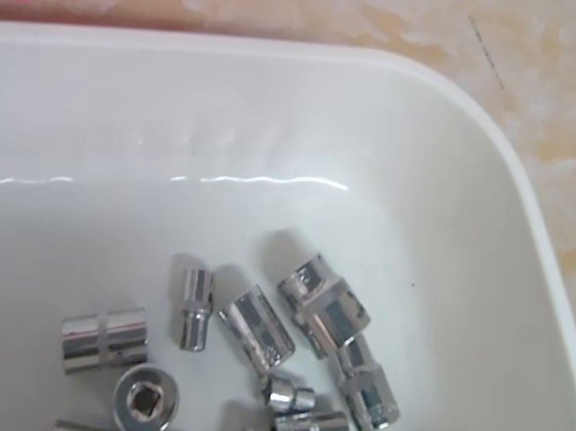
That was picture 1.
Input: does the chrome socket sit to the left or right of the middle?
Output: left
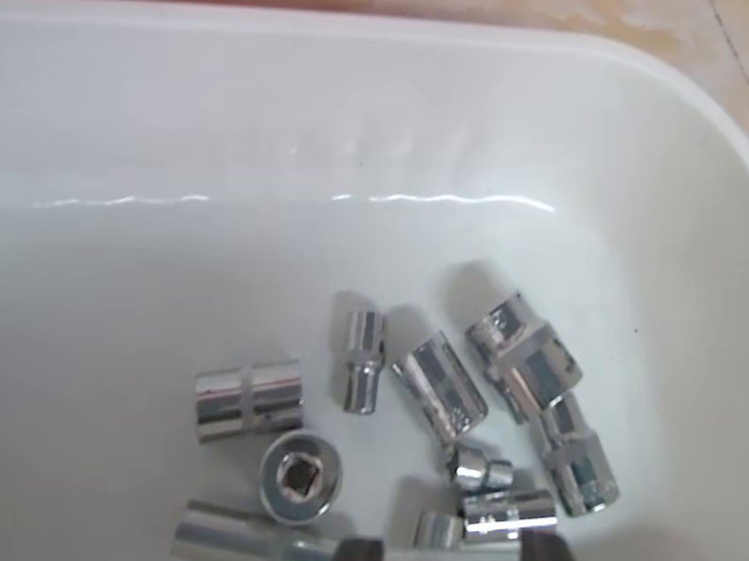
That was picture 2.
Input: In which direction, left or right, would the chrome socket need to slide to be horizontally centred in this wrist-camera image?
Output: right
